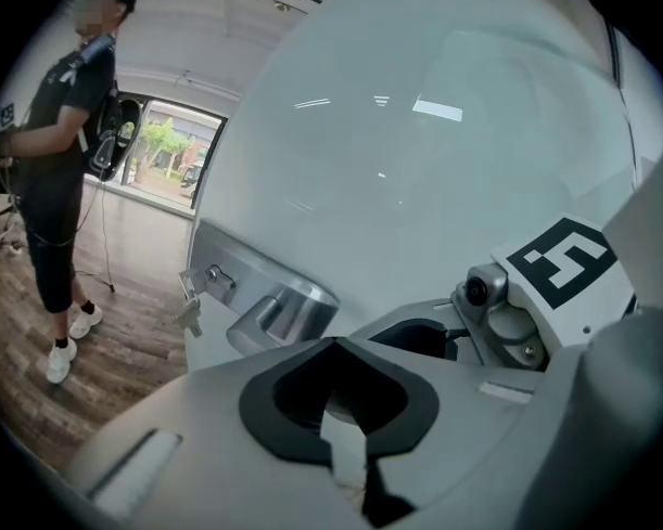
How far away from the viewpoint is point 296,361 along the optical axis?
75 mm

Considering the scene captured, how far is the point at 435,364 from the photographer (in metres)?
0.065

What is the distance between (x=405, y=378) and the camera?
0.193ft

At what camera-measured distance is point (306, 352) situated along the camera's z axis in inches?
3.28

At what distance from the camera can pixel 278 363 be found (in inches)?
2.85

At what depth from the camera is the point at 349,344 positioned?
87 millimetres

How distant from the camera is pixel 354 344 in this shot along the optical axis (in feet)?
0.286

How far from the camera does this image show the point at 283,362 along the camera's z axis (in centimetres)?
7.4
